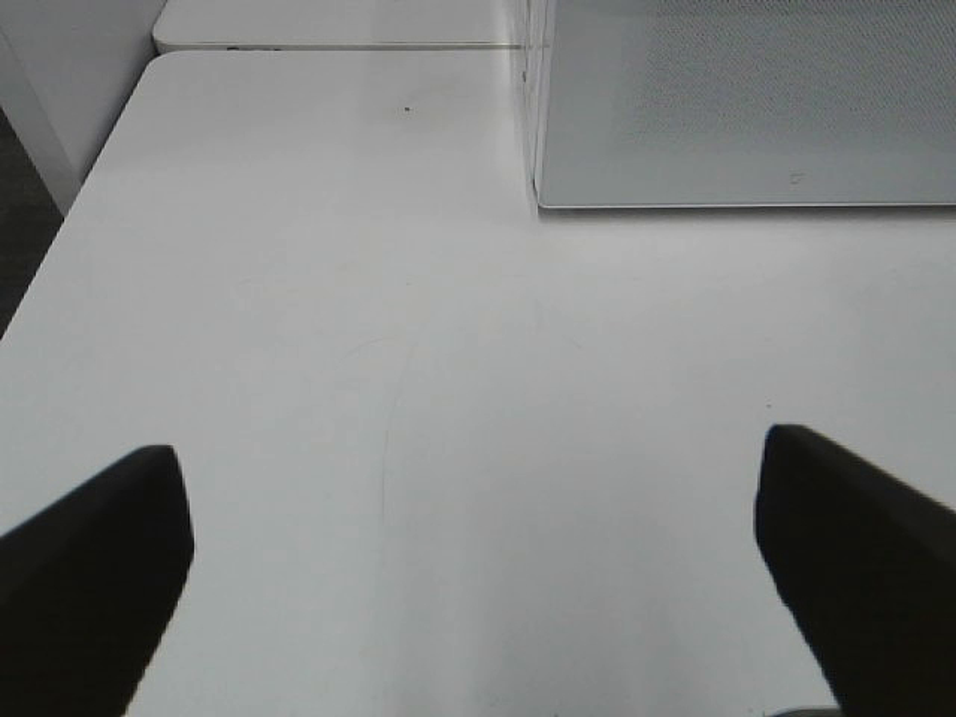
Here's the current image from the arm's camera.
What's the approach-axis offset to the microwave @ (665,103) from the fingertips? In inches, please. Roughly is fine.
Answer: 15 in
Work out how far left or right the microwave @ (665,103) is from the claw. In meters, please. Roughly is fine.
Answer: right: 0.12 m
